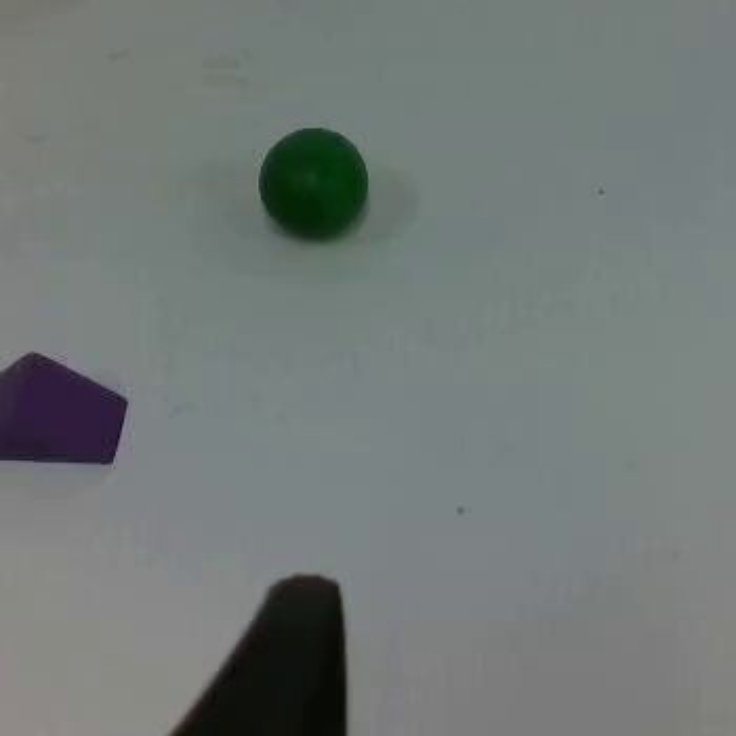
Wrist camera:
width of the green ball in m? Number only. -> 0.043
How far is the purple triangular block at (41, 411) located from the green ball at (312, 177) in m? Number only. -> 0.137
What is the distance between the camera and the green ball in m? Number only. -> 0.505
